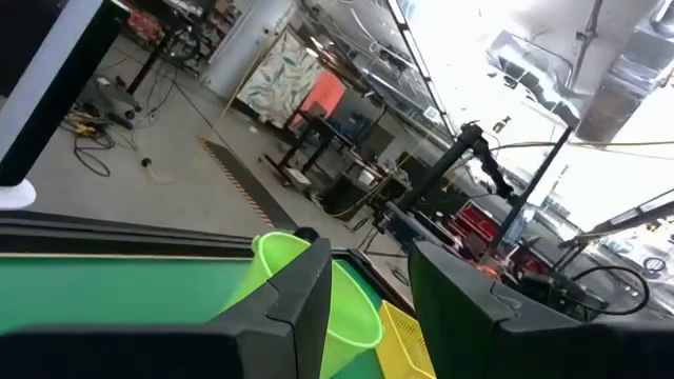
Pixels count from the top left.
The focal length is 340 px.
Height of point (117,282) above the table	0.000 meters
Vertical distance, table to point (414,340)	0.036 meters
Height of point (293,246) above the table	0.108 meters
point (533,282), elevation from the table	0.249 meters
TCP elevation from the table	0.229 meters
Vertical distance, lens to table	0.258 meters
